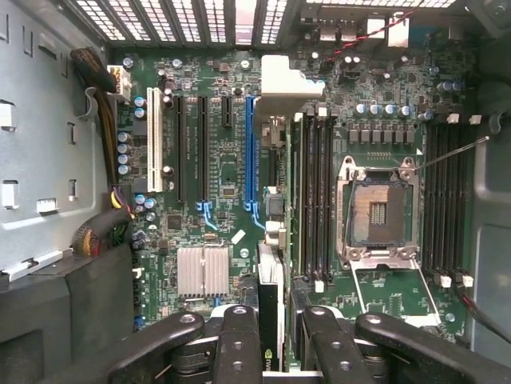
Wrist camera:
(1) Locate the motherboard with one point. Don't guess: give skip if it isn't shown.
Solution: (231, 192)
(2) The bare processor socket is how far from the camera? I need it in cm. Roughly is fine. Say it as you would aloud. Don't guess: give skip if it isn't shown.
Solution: Twenty-eight centimetres.
